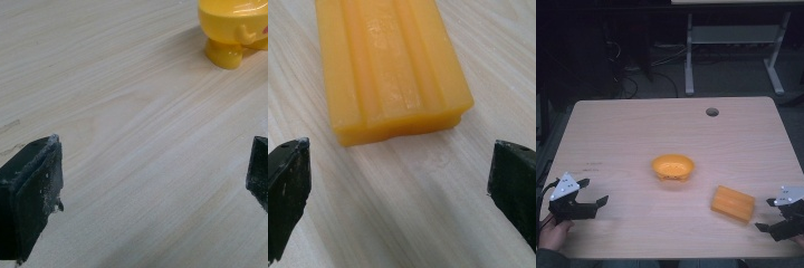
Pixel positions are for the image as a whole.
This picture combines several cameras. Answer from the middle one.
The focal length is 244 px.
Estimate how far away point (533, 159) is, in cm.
7.5
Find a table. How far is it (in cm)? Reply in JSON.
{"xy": [531, 67], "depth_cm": 16.1}
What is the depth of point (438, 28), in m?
0.14
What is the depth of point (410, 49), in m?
0.13
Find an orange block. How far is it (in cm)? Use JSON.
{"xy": [391, 67], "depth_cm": 12.8}
